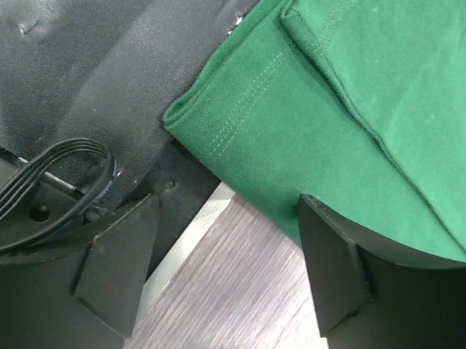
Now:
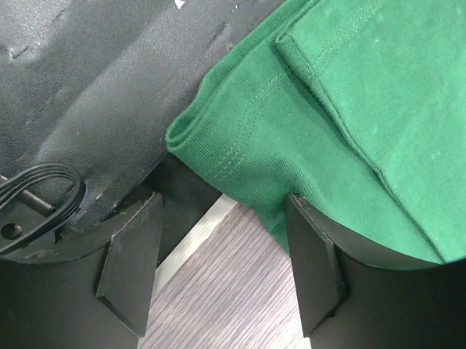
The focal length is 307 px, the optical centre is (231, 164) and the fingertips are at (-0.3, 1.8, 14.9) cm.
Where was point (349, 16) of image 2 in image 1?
out of view
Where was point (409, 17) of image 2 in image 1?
out of view
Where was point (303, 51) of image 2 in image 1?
[309, 26]
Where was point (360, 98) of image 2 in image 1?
[360, 69]
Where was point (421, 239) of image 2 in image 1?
[418, 199]
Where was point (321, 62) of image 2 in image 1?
[325, 35]
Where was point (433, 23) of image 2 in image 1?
out of view
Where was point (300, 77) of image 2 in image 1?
[305, 52]
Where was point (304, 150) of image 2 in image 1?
[310, 123]
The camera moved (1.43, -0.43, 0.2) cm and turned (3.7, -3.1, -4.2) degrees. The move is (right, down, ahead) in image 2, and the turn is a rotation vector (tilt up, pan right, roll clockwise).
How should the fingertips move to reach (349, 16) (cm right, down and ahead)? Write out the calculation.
Match in image 1: out of view, so can't triangulate
Depth ≈ 14.1 cm
Right of the camera = (x − centre x) × depth / focal length = (349 − 231) × 14.1 / 307 = 5.4 cm
Down from the camera = (y − centre y) × depth / focal length = (16 − 164) × 14.1 / 307 = -6.8 cm
From the fingertips = (right, down, depth) − fingertips = (5.4, -6.8, 14.1) − (-0.3, 1.8, 14.9) = (5.7, -8.6, -0.8) cm
Between the fingers? no
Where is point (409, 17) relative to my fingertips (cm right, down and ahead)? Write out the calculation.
Match in image 1: out of view, so can't triangulate
Depth ≈ 15.4 cm
Right of the camera ≈ 9.1 cm
Down from the camera ≈ -7.5 cm
From the fingertips = (right, down, depth) − fingertips = (9.1, -7.5, 15.4) − (-0.3, 1.8, 14.9) = (9.4, -9.3, 0.5) cm
Between the fingers? no
